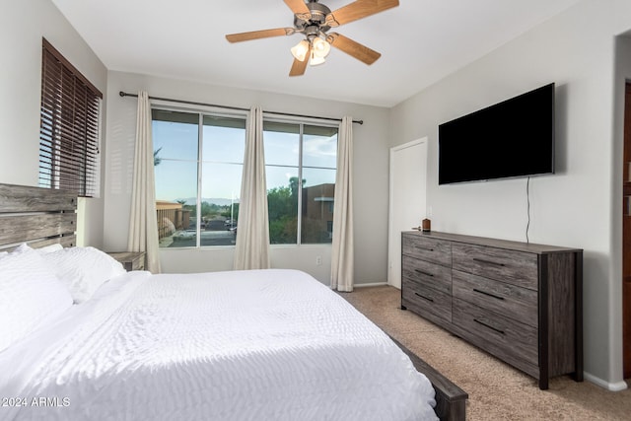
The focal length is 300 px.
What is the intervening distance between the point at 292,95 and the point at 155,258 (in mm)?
2695

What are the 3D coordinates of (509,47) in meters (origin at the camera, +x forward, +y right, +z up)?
(2.75, 1.74, 1.47)

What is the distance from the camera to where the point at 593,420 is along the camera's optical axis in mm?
1691

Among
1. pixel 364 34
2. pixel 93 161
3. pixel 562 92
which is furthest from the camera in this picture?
pixel 93 161

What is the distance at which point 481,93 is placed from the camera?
303 centimetres

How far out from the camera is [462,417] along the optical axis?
111 centimetres

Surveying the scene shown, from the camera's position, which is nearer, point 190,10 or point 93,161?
point 190,10

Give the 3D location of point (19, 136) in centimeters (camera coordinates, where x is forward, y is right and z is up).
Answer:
(197, -191, 48)

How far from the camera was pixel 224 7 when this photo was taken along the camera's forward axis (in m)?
2.38

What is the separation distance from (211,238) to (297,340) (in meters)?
3.00

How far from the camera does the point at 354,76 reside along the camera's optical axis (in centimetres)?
357

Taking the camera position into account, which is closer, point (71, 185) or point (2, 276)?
point (2, 276)

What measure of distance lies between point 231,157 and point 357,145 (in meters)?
1.80

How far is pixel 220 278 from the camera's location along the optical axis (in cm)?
223

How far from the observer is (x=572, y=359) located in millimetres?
2072

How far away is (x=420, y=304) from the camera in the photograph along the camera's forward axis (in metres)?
3.19

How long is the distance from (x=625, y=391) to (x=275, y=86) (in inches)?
165

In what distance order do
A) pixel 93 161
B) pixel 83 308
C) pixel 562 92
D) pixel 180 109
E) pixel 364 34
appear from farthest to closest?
pixel 180 109, pixel 93 161, pixel 364 34, pixel 562 92, pixel 83 308

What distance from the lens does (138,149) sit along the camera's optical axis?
348cm

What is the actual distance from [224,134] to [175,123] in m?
0.59

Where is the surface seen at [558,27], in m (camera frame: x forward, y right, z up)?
(2.34, 1.87, 1.41)

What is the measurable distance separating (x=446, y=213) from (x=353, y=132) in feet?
5.84

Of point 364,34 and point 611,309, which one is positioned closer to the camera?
point 611,309
